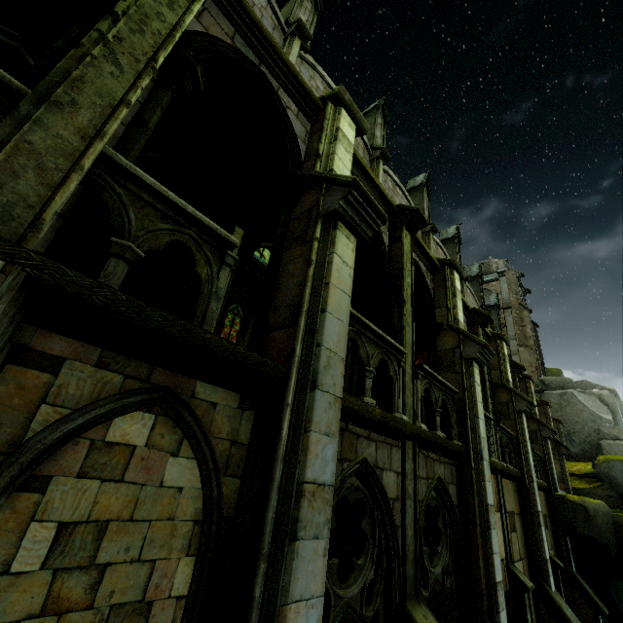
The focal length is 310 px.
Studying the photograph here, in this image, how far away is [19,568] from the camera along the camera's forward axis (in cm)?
184

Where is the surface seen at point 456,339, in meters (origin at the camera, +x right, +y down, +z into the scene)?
(3.97, 0.76, 8.55)

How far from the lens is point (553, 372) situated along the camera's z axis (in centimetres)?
3669

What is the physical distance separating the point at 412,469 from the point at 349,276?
12.1 feet

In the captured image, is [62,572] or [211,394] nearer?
[62,572]

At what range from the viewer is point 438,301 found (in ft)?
30.9

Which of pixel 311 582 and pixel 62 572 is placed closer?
pixel 62 572

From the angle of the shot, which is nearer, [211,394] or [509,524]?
[211,394]

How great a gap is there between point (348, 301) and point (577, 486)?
81.4 ft

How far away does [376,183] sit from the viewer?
7.41m

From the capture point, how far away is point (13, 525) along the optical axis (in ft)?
6.08

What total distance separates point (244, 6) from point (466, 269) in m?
29.3

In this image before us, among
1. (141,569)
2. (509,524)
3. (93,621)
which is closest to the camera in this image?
(93,621)

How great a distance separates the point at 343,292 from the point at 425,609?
4.86m

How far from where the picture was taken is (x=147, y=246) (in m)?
2.91

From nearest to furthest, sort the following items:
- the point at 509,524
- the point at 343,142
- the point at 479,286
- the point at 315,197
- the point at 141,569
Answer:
the point at 141,569 → the point at 315,197 → the point at 343,142 → the point at 509,524 → the point at 479,286

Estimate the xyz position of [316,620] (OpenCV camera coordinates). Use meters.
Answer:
(0.05, 2.65, 2.68)

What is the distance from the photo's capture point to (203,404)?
290 centimetres

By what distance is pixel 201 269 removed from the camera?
10.9ft

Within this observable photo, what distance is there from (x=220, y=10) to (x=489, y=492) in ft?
34.0

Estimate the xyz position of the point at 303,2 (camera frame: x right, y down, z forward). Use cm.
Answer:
(-34, -1273, 1283)

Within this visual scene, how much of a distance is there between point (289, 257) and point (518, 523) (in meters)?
11.8

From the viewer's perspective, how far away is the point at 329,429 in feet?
10.9
